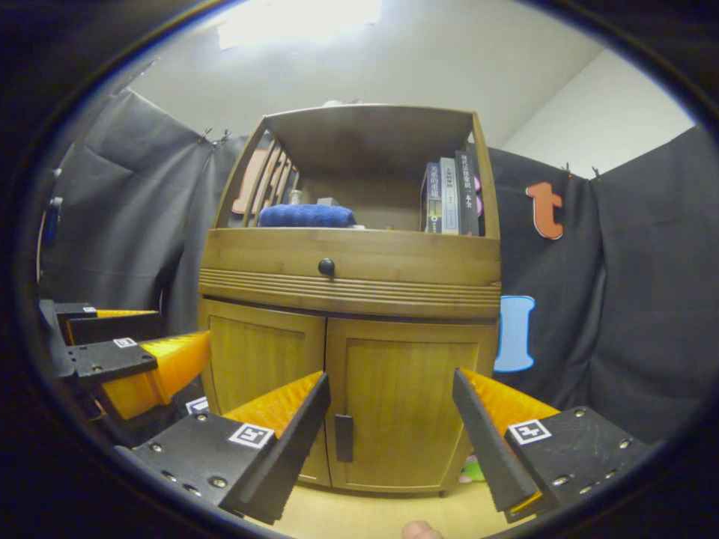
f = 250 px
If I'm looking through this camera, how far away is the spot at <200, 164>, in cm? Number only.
82
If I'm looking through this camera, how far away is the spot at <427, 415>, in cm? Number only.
30
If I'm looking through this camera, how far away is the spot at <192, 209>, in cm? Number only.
76
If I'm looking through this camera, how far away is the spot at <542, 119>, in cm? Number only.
146
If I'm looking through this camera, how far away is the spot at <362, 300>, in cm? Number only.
34
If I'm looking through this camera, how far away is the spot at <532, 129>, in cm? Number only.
167
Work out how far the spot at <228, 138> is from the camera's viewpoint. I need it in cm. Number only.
93
